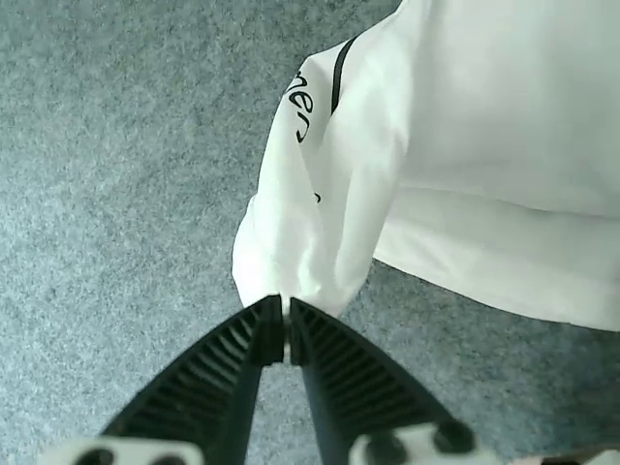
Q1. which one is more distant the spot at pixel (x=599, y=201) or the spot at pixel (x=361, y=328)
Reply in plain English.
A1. My answer is the spot at pixel (x=361, y=328).

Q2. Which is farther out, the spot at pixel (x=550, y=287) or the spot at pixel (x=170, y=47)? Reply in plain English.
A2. The spot at pixel (x=170, y=47), it's more distant.

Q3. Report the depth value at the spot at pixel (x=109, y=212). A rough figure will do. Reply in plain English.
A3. Roughly 30 cm.

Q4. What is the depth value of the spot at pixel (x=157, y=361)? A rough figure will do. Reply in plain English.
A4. 28 cm, roughly.

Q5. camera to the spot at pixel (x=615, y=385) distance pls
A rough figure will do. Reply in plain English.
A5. Somewhere near 17 cm.

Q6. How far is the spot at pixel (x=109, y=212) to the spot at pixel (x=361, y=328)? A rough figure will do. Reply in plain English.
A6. About 19 cm.

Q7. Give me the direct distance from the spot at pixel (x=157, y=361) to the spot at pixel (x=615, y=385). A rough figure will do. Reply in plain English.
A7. approx 24 cm

